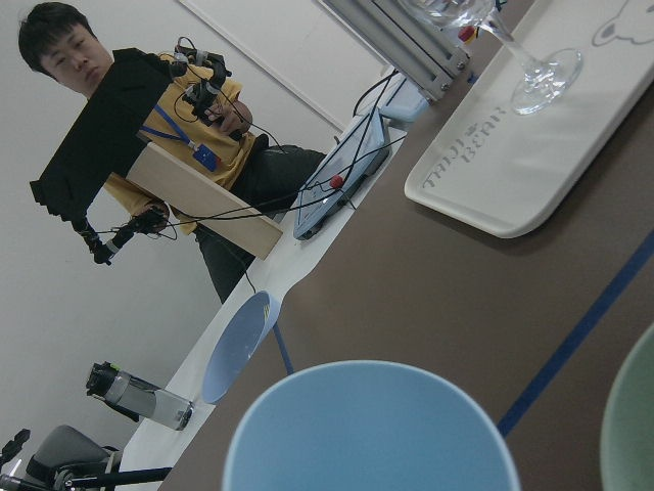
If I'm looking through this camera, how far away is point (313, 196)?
I'd estimate 108.8cm.
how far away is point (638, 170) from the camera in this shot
I'd estimate 30.1cm.
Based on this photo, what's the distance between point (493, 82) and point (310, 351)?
Estimated: 35.4cm.
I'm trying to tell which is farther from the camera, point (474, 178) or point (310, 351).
That would be point (310, 351).
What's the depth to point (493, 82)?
Point (493, 82) sits about 51.0cm away.
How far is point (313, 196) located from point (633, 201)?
They're about 83.1cm apart.
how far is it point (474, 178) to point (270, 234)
Estimated: 83.9cm.
